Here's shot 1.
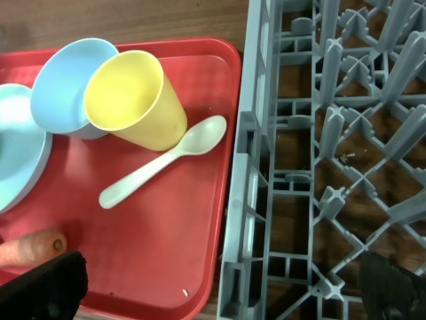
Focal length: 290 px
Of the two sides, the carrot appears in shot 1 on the left.
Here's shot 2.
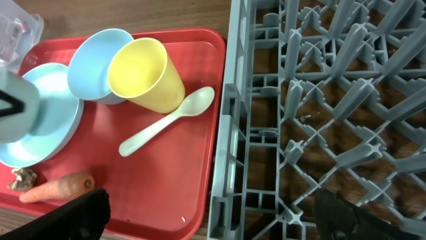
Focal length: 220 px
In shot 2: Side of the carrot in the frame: left.
